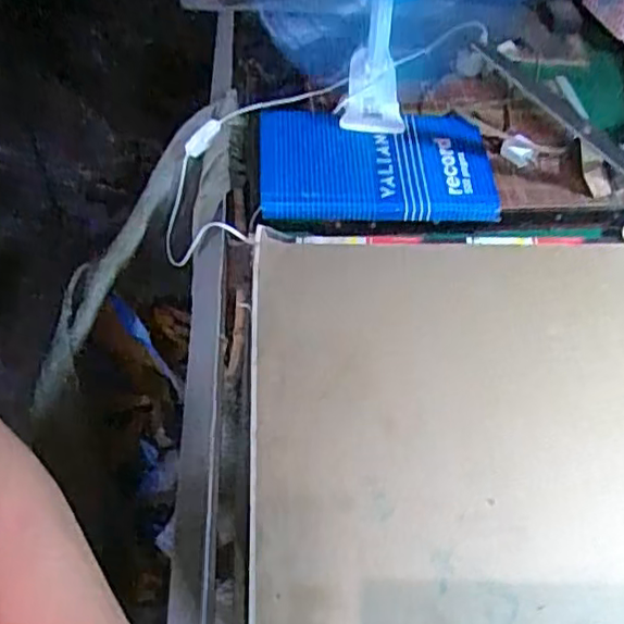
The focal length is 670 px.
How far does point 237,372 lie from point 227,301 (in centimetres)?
8.7

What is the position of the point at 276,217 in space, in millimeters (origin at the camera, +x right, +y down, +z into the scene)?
(-39, -108, 803)

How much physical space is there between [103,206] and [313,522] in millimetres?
1586

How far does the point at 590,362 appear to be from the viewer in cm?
69.2

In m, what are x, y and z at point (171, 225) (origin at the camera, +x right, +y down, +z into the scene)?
(-0.193, -0.117, 0.971)

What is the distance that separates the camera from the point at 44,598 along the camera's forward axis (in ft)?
1.33

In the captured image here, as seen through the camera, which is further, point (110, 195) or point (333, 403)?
point (110, 195)

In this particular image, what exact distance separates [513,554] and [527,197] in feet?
1.61

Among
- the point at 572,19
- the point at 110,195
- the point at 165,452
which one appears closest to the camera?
the point at 165,452

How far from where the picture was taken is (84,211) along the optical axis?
199.9 centimetres

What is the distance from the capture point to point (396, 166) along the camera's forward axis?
859mm

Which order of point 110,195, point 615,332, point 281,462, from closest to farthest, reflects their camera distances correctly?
1. point 281,462
2. point 615,332
3. point 110,195

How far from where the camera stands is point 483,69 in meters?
1.00

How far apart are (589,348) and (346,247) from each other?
0.989 ft

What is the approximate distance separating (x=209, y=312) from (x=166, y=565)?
0.41 metres

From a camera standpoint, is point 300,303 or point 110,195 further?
point 110,195

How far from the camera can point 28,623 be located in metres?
0.41

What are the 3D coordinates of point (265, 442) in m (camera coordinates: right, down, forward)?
(-0.042, 0.121, 0.621)

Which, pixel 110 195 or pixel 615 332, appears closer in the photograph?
pixel 615 332

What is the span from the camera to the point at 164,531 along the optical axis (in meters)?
1.01

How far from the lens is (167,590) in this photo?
99.3cm

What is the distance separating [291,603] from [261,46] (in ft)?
2.65

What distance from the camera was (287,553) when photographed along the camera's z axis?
1.789 ft
